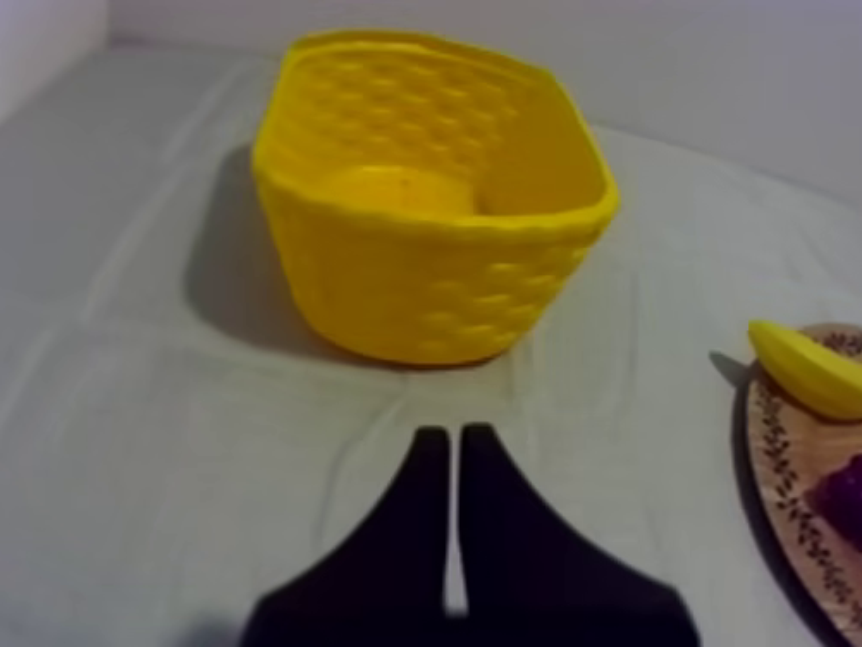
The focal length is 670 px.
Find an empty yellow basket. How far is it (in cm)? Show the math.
Location: (436, 276)
Edges: (251, 153), (588, 250)
Apparent span = sqrt((588 - 251)^2 + (250 - 153)^2) = 351 px
Actual span: about 17.5 cm
Depth = focal length * actual span / apparent span = 670 * 17.5 / 351 = 33.4 cm
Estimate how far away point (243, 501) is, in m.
0.298
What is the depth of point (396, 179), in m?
0.498
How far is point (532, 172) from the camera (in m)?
0.454
